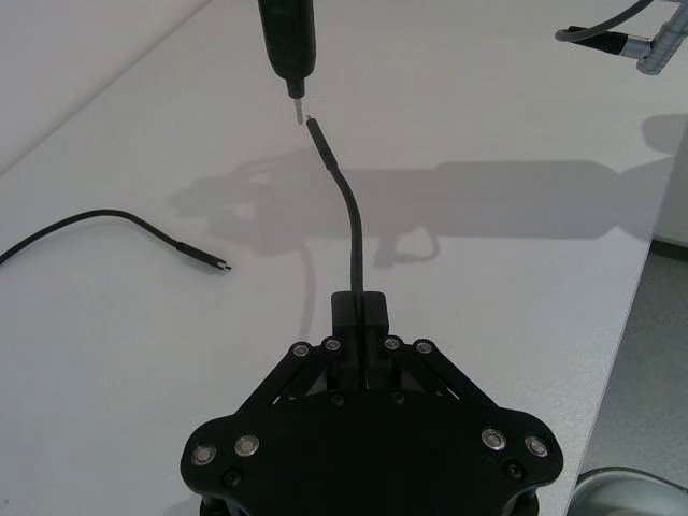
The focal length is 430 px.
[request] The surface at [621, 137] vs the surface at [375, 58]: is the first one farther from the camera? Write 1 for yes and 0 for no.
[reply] 0
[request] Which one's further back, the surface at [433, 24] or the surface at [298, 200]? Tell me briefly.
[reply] The surface at [433, 24], by depth.
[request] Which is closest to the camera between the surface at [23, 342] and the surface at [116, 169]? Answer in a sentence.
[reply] It looks like the surface at [23, 342] is nearer.
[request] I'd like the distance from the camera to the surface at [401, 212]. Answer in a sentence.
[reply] Its depth is about 28.3 cm.
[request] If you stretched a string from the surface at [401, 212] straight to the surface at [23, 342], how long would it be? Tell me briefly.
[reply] Around 22.9 cm.
